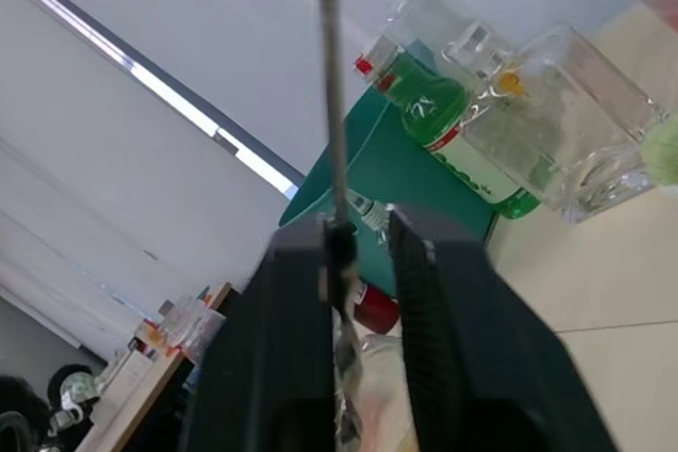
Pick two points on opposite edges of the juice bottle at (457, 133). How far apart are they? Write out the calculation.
Actual size ≈ 19.3 cm
Edges: (373, 48), (533, 209)
Size in the image = √((533 - 373)² + (209 - 48)²) = 227 px
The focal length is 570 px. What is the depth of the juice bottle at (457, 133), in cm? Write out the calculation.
Depth = focal length × actual size / size in the image = 570 × 19.3 / 227 = 48.5 cm
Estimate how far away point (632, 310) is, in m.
0.316
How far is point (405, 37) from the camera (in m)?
0.496
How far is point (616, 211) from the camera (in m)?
0.392
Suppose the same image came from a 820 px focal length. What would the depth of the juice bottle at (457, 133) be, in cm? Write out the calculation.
Depth = focal length × actual size / size in the image = 820 × 19.3 / 227 = 69.7 cm
